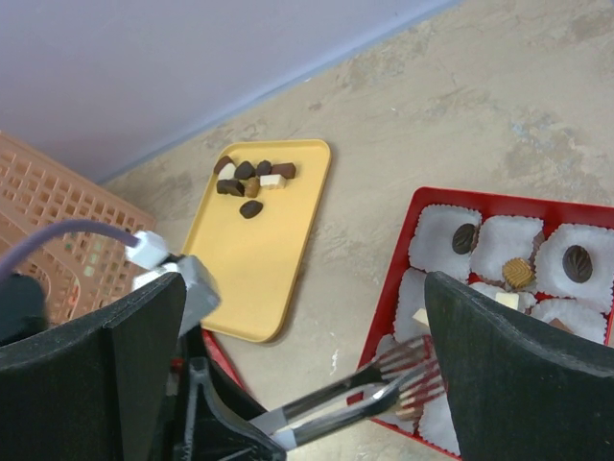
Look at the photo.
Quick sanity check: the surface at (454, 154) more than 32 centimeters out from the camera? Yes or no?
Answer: yes
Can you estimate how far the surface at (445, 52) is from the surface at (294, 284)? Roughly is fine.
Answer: 39 centimeters
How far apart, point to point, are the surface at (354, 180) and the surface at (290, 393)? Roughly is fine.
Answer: 29 centimeters
